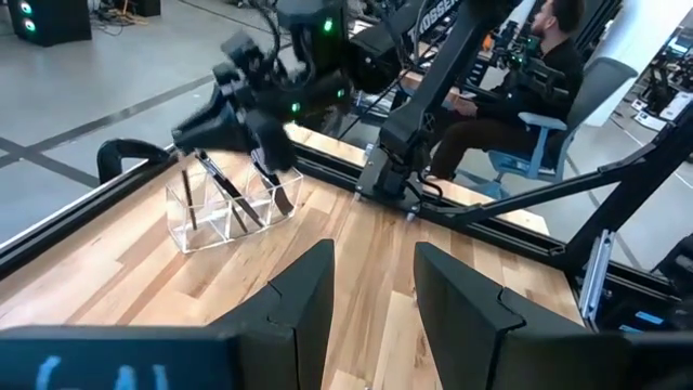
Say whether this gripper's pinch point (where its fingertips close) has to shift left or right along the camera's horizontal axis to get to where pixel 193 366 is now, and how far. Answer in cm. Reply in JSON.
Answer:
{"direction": "left", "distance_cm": 2.6}

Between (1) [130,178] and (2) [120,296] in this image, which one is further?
(1) [130,178]

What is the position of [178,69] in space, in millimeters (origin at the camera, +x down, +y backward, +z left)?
(-1127, -3069, 1503)

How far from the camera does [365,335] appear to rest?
43.6cm

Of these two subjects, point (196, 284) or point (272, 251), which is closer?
point (196, 284)

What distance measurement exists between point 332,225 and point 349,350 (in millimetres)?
221

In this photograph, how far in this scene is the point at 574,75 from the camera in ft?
4.64

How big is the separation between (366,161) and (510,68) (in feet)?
4.27

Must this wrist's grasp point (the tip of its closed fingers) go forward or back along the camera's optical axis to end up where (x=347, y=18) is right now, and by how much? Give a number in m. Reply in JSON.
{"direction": "forward", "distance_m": 0.269}

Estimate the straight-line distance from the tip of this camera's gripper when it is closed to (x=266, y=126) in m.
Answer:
0.26

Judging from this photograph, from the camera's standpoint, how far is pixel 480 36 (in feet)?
1.74

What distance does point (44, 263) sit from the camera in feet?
1.30

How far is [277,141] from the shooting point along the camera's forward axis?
1.144 feet

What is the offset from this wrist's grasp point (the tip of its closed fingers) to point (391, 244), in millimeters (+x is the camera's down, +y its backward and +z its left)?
(59, -481, -62)

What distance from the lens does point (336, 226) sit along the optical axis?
1.925ft

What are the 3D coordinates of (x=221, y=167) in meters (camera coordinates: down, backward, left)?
(-0.055, -0.634, 0.230)

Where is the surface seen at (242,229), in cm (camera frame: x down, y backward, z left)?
(4.6, -52.1, 15.8)

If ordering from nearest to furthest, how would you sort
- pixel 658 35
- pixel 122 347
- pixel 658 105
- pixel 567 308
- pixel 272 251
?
pixel 122 347 → pixel 272 251 → pixel 567 308 → pixel 658 35 → pixel 658 105

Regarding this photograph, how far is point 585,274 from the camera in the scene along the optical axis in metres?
0.64

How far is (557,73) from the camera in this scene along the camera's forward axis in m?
1.38

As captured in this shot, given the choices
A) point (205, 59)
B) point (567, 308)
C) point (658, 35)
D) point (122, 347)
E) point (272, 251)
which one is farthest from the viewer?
point (658, 35)

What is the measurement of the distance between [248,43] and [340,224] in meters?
0.33

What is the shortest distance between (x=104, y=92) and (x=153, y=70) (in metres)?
0.59

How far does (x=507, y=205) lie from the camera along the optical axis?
2.030 feet

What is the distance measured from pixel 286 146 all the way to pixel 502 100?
1489mm

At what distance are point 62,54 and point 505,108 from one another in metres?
3.22

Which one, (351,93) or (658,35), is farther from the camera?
(658,35)
